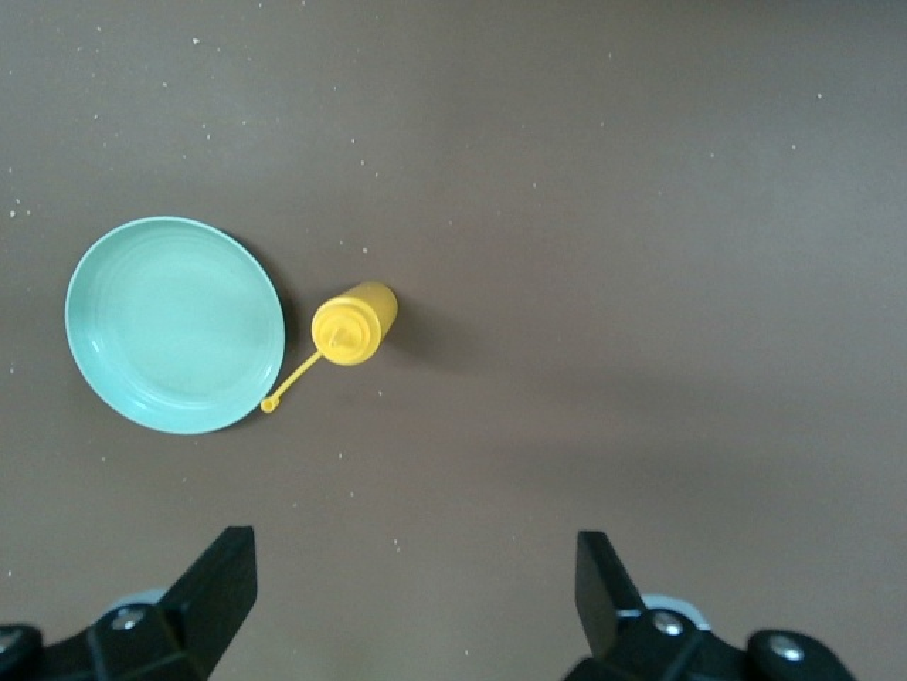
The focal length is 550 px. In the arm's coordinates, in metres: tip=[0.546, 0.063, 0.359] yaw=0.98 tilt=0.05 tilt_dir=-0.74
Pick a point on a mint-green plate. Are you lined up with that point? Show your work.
Mint-green plate: at (175, 318)
Going straight down, the gripper lands at: (444, 341)
Gap right in the picture: about -0.252 m
Gap up in the picture: about 0.025 m
Picture right, in the arm's axes = (cos(yaw), sin(yaw)) = (cos(0.98), sin(0.98)) = (0.557, 0.830)
Picture up, in the arm's axes = (-sin(yaw), cos(yaw)) = (-0.830, 0.557)
Move = gap right * picture right + gap up * picture up = -0.252 * (0.557, 0.830) + 0.025 * (-0.830, 0.557) = (-0.161, -0.195) m
Goal = tip + move = (0.546, 0.063) + (-0.161, -0.195) = (0.385, -0.132) m
Distance to move = sqrt((-0.161)^2 + (-0.195)^2) = 0.253 m
Lined up (within 0.02 m)? 0.253 >= 0.02, so no
